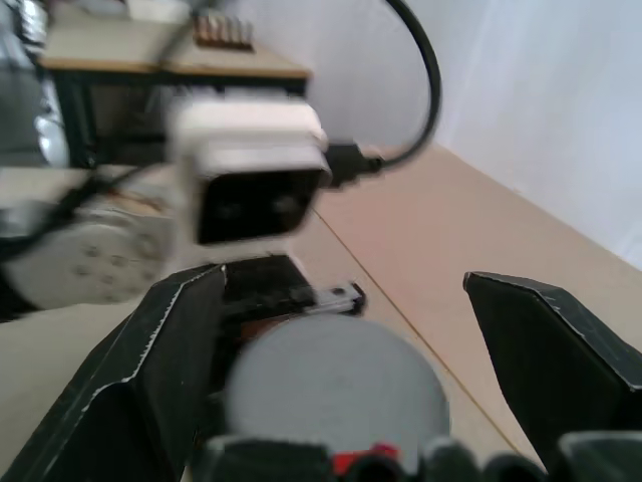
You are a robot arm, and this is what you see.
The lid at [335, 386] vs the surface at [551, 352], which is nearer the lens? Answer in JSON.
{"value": "surface at [551, 352]"}
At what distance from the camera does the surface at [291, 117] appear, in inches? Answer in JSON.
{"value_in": 5.1}
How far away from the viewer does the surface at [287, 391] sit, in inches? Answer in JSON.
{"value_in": 3.5}
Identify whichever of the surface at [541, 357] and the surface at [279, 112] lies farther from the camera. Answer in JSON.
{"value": "surface at [279, 112]"}
